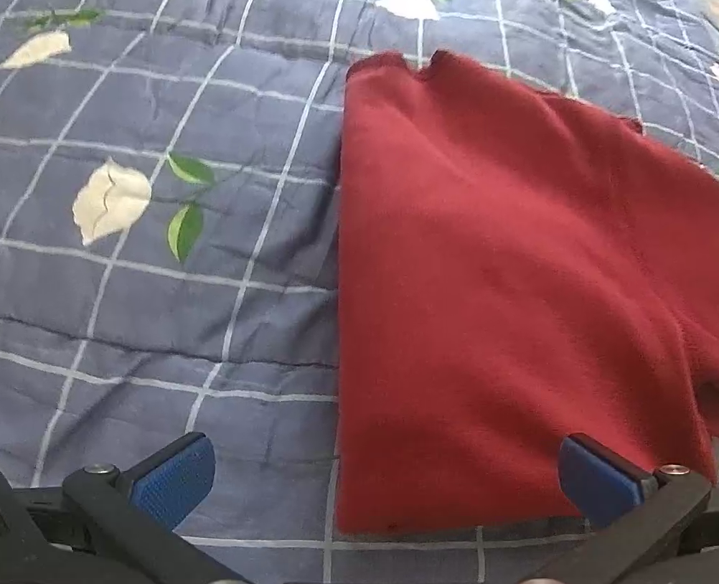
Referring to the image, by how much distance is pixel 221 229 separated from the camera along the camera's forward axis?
267mm

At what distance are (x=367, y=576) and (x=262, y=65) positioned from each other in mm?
309

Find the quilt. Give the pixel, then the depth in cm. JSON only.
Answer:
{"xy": [93, 318], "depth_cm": 23.2}

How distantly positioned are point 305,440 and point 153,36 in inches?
11.28

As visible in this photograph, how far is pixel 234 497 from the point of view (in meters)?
0.215

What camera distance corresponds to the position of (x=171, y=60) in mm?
316

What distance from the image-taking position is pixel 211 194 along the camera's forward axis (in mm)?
274

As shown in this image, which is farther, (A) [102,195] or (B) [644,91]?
(B) [644,91]

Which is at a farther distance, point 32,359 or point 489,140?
point 489,140

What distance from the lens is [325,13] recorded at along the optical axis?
37.4 centimetres

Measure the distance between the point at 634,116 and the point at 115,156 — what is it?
401 mm

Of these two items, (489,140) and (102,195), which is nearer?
(102,195)

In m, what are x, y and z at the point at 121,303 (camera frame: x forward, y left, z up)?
(0.239, 0.114, -0.005)

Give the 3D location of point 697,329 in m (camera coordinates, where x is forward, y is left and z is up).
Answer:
(0.257, -0.188, -0.020)

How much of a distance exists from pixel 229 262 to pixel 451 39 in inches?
10.20

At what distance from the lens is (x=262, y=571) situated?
0.203 metres

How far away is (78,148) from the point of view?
267 mm

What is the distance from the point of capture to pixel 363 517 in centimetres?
19.7
